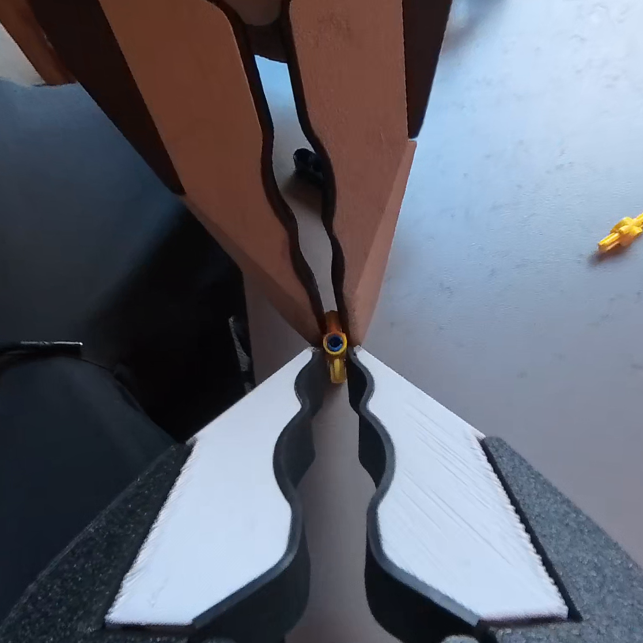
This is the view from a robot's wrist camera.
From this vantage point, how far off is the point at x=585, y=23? 22.7 centimetres
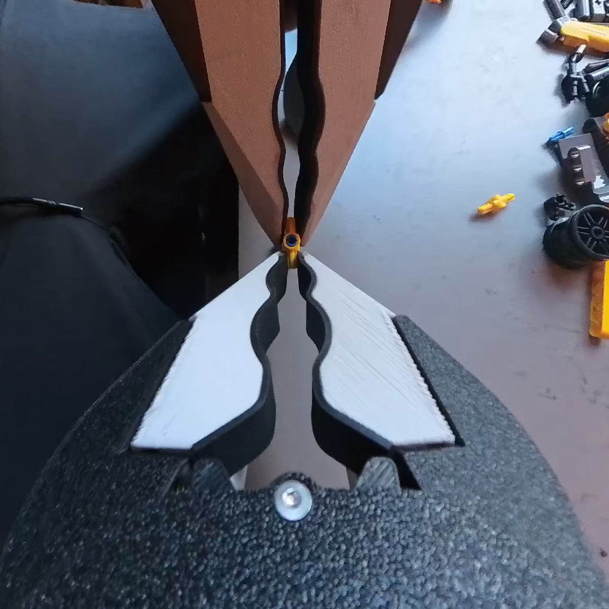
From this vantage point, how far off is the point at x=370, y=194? 18.7 centimetres
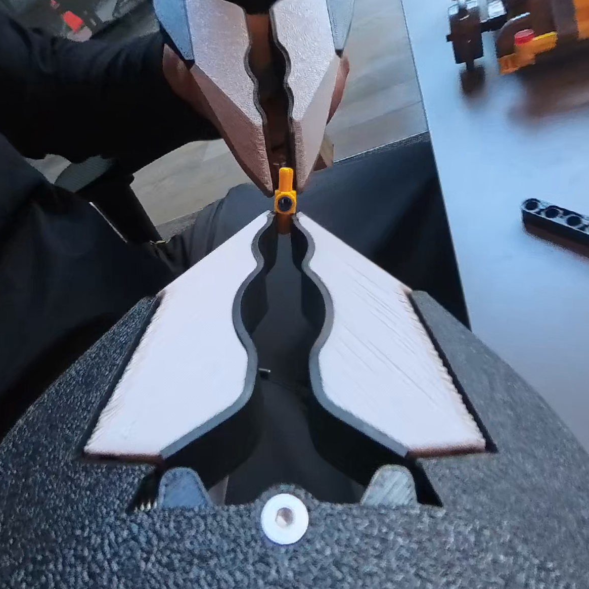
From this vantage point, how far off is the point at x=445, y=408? 7.3 centimetres
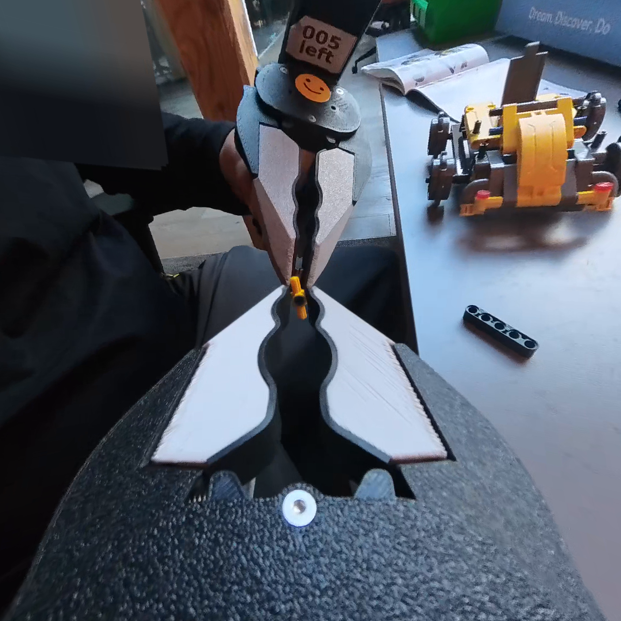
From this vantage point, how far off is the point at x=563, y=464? 12.5 centimetres
